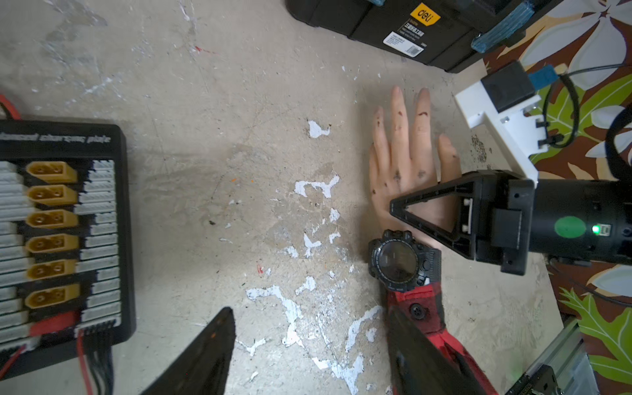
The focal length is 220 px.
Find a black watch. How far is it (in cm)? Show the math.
Pixel: (405, 265)
Edges: (370, 261), (440, 261)
Apparent span = 440 − 370 = 70 px
True span ≈ 6.8 cm
Depth = focal length × true span ÷ apparent span = 220 × 6.8 ÷ 70 = 21.4 cm
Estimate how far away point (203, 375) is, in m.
0.069
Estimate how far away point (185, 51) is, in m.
0.214
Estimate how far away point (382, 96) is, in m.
0.345
